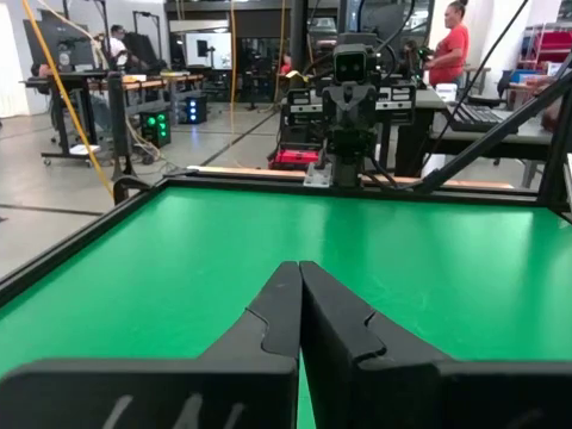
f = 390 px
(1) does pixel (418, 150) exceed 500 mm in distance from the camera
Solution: yes
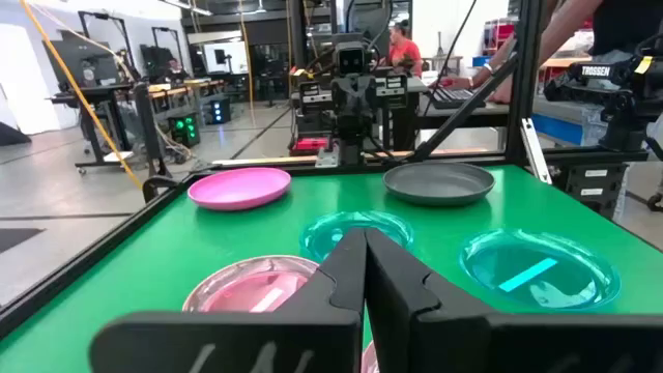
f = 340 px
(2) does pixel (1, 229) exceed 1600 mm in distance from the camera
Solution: yes
